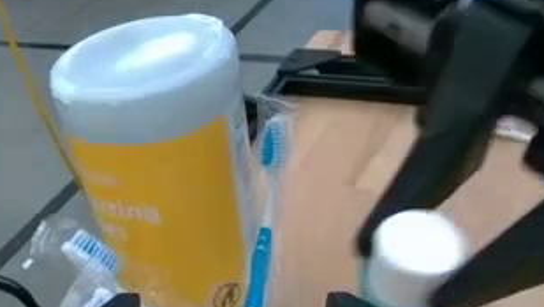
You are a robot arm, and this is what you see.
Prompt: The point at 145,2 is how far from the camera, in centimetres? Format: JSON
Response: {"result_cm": 355.8}

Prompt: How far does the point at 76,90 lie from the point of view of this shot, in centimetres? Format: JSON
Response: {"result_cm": 28.7}

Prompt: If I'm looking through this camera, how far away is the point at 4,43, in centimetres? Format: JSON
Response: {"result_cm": 333.2}

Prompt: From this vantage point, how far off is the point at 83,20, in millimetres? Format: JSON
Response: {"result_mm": 3444}

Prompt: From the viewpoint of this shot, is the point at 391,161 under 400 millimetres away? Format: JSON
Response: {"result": false}

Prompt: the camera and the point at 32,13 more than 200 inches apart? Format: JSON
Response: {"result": false}

